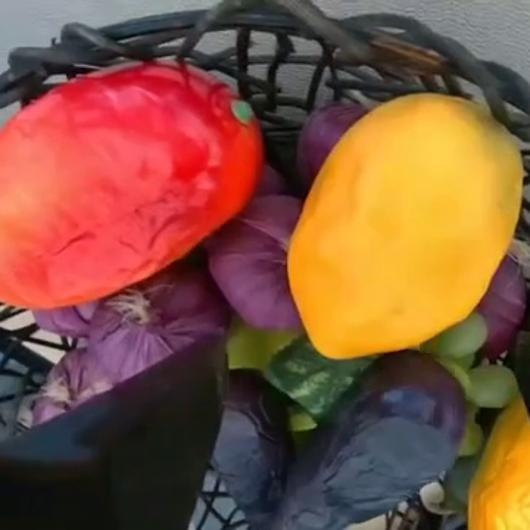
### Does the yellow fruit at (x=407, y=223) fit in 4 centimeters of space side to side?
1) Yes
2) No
2

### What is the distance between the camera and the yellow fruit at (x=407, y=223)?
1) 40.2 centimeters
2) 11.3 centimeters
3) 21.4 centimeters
2

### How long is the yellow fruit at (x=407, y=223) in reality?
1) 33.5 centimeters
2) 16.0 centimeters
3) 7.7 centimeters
3

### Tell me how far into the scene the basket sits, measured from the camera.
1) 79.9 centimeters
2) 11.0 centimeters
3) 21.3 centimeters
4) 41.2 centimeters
2

